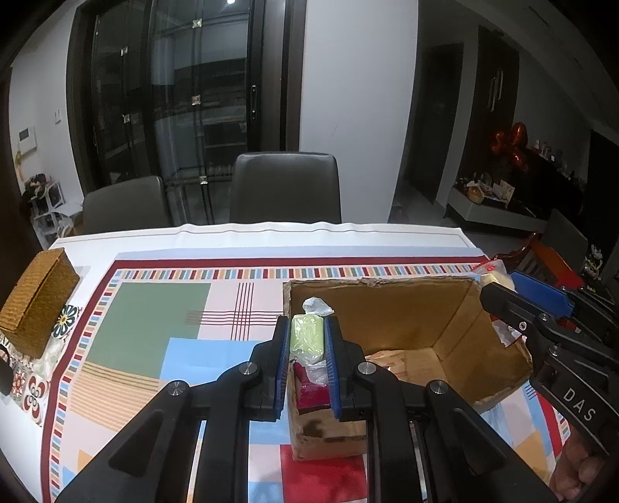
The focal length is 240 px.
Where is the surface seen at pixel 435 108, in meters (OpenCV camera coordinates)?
(1.598, -1.927, 2.173)

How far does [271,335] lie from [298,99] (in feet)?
3.664

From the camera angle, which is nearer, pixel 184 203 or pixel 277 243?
pixel 277 243

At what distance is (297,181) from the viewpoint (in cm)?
77.5

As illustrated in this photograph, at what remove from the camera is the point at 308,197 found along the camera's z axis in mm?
792

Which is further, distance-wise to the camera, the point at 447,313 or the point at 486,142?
the point at 486,142

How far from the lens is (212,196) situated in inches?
55.71

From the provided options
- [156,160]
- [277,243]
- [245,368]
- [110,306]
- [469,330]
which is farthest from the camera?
[156,160]

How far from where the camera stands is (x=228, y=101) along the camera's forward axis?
3.376ft

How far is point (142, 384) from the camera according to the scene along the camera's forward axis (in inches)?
9.78

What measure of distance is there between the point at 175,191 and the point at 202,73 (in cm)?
77.8

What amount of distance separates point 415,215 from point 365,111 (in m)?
1.507

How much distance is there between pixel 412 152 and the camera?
9.561ft

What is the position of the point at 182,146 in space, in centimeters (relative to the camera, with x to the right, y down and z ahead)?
(-74.7, -69.9, 116.5)

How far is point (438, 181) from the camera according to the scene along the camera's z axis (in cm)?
237.2

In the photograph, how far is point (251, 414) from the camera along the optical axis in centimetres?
6.3

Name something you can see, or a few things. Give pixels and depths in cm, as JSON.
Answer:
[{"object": "green wrapped snack", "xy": [308, 337], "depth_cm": 11.5}, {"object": "cardboard box", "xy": [391, 310], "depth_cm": 25.3}]

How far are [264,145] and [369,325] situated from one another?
1.250 metres
